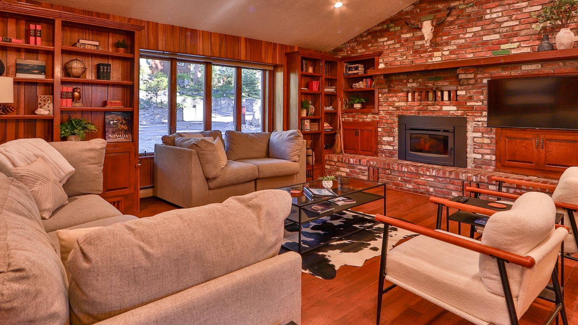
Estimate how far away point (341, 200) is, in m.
3.230
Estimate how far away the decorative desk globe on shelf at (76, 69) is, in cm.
393.8
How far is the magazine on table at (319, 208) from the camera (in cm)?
303.3
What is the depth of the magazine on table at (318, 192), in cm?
331.2
